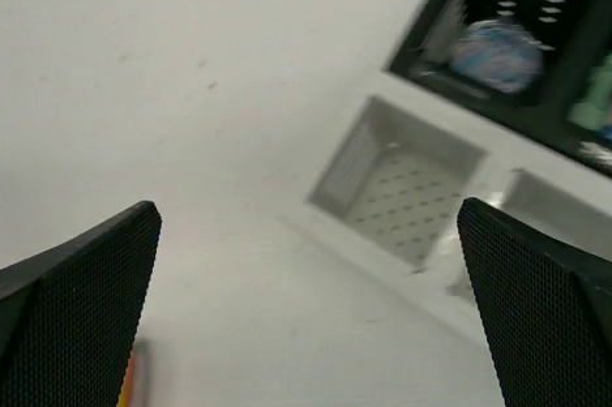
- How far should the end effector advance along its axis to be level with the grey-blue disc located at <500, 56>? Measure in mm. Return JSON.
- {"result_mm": 176}
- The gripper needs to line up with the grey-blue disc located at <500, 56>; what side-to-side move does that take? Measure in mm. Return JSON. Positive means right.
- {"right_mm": 125}
